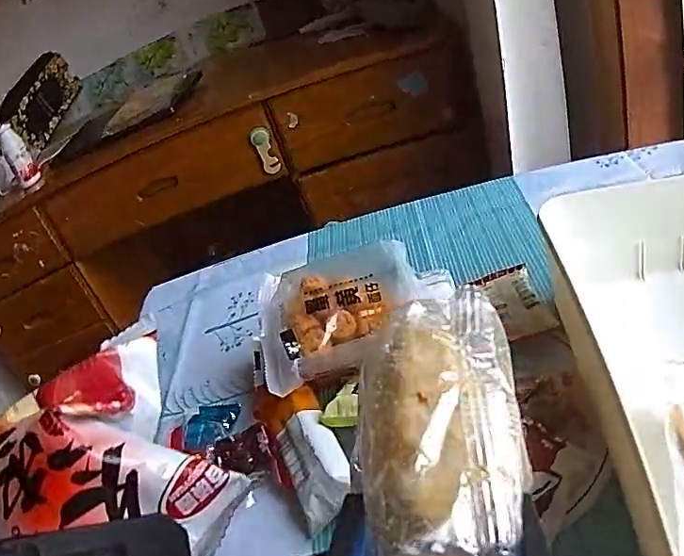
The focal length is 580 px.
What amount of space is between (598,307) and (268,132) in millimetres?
727

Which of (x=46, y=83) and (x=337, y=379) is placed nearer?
(x=337, y=379)

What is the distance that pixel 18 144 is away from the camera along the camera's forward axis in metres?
1.011

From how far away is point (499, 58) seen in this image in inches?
27.86

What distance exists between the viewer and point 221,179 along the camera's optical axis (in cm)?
104.0

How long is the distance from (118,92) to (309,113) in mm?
745

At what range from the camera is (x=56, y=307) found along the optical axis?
1.161 m

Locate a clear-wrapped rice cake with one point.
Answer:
[440,437]

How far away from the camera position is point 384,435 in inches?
3.85

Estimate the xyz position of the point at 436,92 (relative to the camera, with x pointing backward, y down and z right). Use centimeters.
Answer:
(-96.9, -32.8, 15.6)

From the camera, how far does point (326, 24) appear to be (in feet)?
3.980

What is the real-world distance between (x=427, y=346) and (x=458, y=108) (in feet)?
3.116

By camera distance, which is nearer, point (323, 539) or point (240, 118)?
point (323, 539)

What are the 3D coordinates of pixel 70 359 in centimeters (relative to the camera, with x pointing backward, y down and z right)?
(-124.8, 16.9, -64.8)

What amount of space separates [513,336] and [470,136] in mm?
693

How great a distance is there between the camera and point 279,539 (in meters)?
0.345

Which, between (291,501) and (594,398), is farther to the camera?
(291,501)

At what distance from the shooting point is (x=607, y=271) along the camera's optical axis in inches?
16.54
